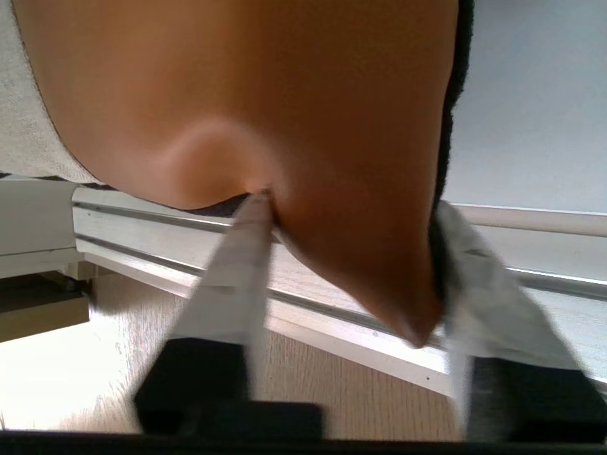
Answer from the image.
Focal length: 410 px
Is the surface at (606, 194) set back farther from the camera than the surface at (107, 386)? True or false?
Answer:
false
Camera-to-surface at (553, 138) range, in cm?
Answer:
From the viewpoint of this photo, the surface at (553, 138) is 19.6cm away.
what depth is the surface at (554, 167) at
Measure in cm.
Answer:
The surface at (554, 167) has a depth from the camera of 19.8cm.
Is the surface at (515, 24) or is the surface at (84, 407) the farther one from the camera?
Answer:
Checking the surface at (515, 24) against the surface at (84, 407), the farther from the camera turns out to be the surface at (84, 407).
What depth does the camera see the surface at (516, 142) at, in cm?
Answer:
The distance from the camera to the surface at (516, 142) is 20.7cm.
